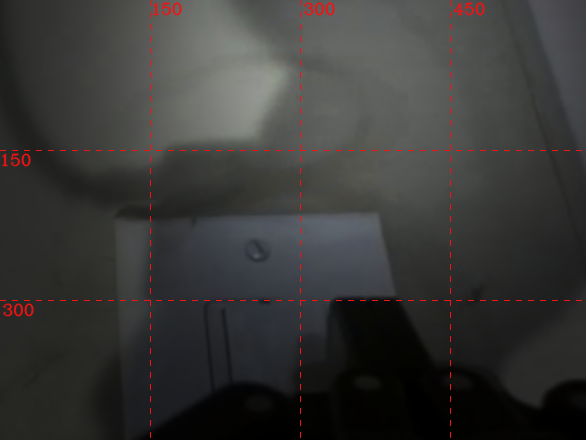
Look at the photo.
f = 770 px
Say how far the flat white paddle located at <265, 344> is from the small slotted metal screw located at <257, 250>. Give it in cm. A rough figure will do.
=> 3
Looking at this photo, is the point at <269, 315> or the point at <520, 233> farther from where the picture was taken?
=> point at <520, 233>
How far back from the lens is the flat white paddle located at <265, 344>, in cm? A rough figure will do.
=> 21
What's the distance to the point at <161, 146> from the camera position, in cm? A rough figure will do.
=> 24
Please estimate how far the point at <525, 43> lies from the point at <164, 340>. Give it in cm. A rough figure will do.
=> 17
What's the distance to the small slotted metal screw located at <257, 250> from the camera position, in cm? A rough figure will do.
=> 22
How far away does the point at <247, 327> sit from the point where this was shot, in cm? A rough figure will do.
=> 21
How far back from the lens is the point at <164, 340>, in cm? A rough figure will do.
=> 20
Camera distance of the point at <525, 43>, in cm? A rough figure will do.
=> 29
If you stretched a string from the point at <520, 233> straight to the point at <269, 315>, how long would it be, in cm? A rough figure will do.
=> 9
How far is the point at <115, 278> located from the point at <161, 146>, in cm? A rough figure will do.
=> 5
